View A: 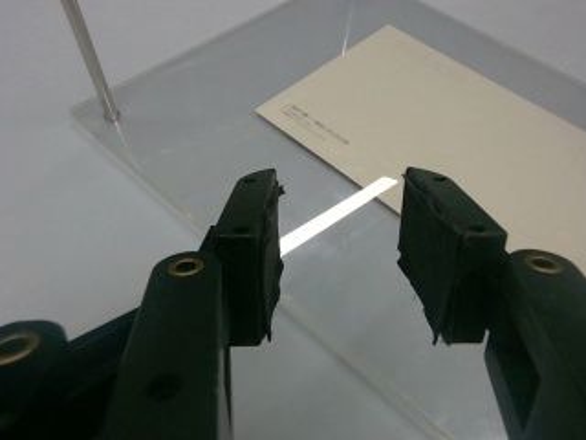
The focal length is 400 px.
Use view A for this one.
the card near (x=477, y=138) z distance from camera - 0.224 meters
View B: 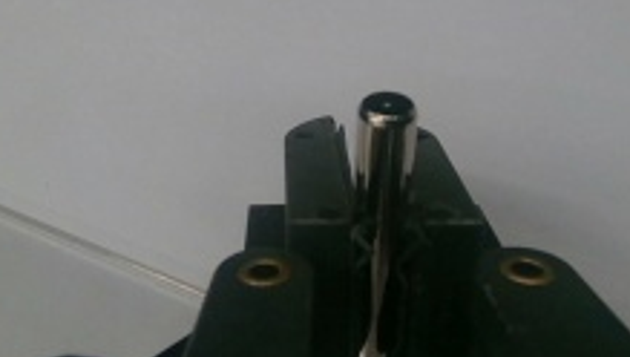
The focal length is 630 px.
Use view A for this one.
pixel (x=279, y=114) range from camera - 0.224 meters
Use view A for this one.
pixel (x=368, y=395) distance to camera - 0.145 meters
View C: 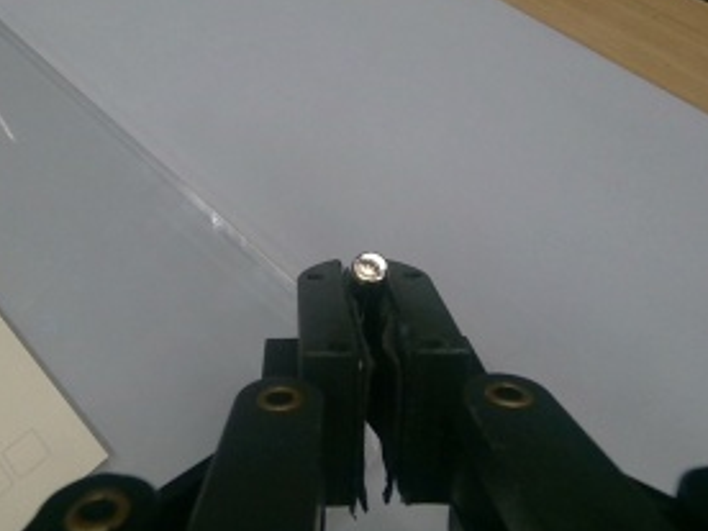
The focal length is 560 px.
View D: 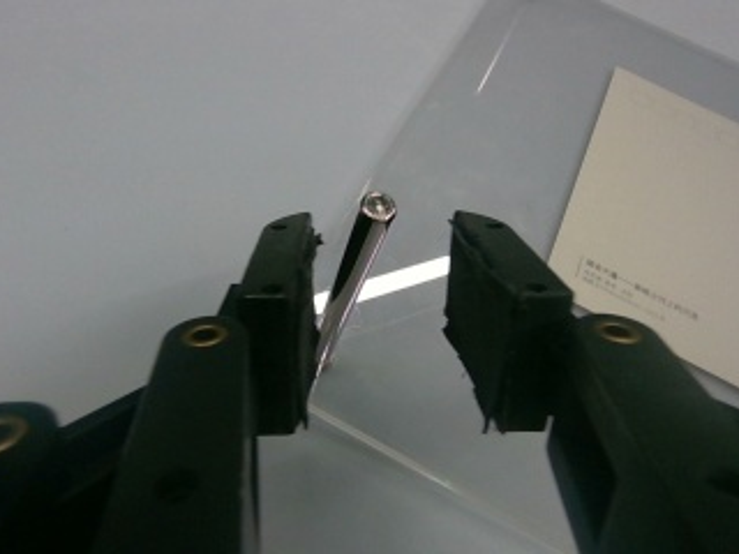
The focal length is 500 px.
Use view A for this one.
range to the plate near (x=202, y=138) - 0.211 meters
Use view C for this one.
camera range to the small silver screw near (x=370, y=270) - 0.108 meters
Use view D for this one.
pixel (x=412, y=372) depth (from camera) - 0.143 meters
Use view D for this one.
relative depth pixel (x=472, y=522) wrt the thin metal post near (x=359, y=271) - 0.039 meters
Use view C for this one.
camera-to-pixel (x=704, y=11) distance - 0.280 meters
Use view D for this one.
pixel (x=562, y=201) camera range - 0.188 meters
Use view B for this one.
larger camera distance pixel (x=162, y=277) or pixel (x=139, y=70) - pixel (x=139, y=70)
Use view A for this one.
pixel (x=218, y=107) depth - 0.226 meters
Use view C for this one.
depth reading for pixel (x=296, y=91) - 0.205 meters
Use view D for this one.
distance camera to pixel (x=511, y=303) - 0.079 meters
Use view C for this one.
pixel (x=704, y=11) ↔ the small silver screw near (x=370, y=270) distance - 0.267 meters
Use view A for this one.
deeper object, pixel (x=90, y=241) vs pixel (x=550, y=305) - pixel (x=90, y=241)
